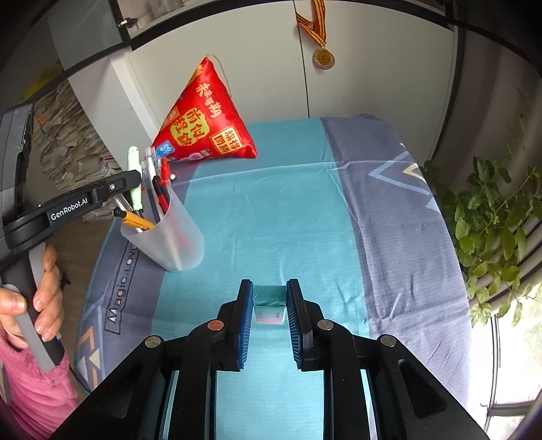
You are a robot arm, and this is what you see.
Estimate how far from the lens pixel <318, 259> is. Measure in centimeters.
23.5

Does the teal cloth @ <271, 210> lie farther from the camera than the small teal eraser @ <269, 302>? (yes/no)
Yes

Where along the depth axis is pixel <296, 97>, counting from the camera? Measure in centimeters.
54.6

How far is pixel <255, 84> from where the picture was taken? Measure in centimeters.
51.3

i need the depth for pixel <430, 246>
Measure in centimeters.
21.2

